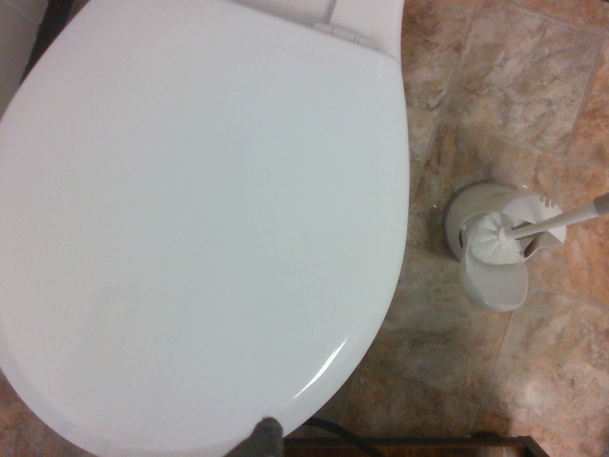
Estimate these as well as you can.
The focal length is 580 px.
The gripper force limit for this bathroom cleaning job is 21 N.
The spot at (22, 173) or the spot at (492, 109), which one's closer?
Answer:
the spot at (22, 173)
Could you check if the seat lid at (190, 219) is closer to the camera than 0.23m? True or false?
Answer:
false
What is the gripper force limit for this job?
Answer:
21 N
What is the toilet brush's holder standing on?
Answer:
The brown stone-patterned floor
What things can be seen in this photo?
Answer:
A toilet with its lid closed, a toilet brush in a holder, a tiled-look floor, and part of a dark cable.
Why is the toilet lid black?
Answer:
The toilet lid isn't black; it is white.
